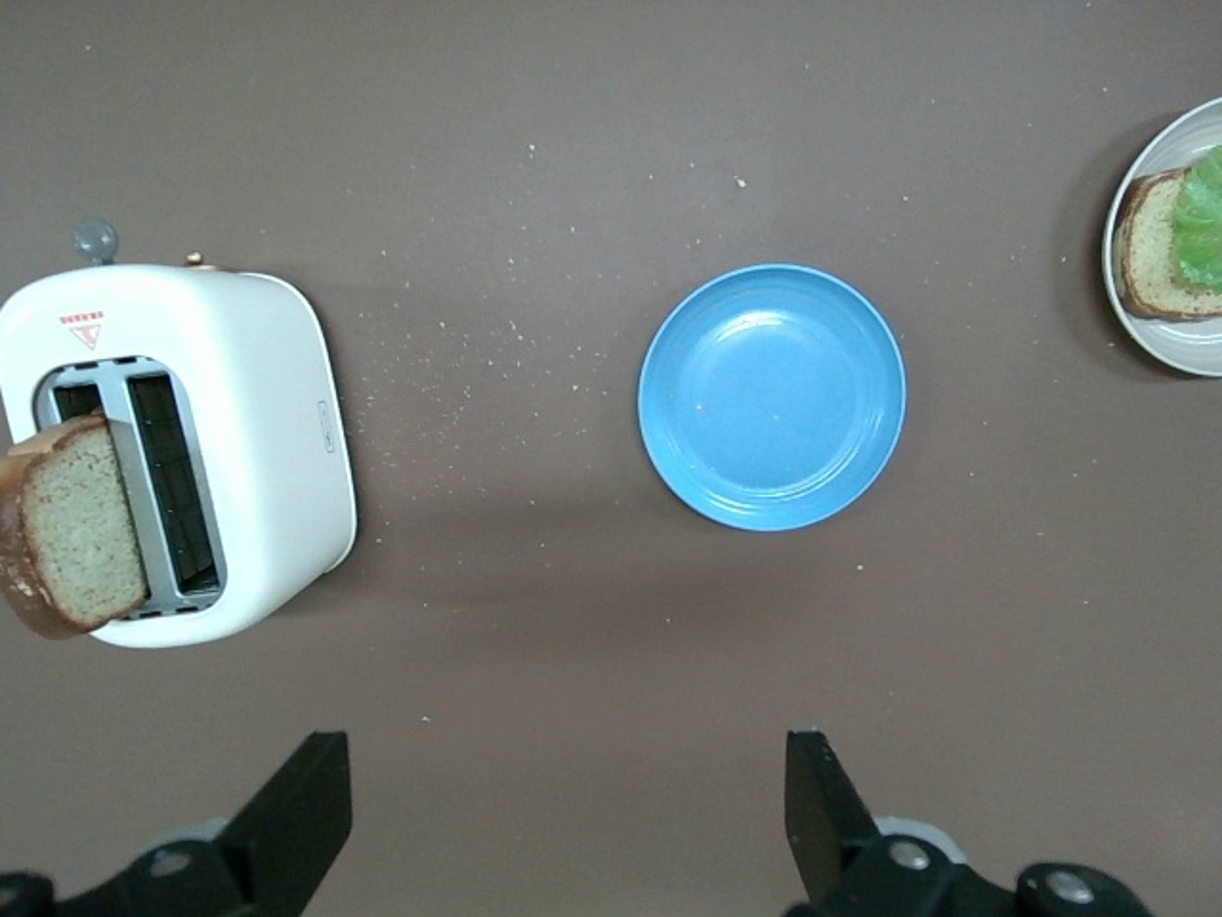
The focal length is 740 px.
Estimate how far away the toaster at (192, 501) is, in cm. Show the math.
Physical size ≈ 21.5 cm
Opposite edges: (138, 263), (224, 636)
Apparent size = √((224 - 138)² + (636 - 263)²) = 383 px
Depth = focal length · physical size / apparent size = 740 · 21.5 / 383 = 41.5 cm
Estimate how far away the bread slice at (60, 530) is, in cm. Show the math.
Physical size ≈ 10.2 cm
Opposite edges: (36, 435), (85, 630)
Apparent size = √((85 - 36)² + (630 - 435)²) = 201 px
Depth = focal length · physical size / apparent size = 740 · 10.2 / 201 = 37.6 cm
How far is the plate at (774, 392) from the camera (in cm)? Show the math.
Physical size ≈ 19.8 cm
Opposite edges: (676, 493), (868, 302)
Apparent size = √((868 - 676)² + (493 - 302)²) = 271 px
Depth = focal length · physical size / apparent size = 740 · 19.8 / 271 = 54.1 cm
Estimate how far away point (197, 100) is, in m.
0.530
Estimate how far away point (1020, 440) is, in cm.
57.8
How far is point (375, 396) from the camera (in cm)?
56.9
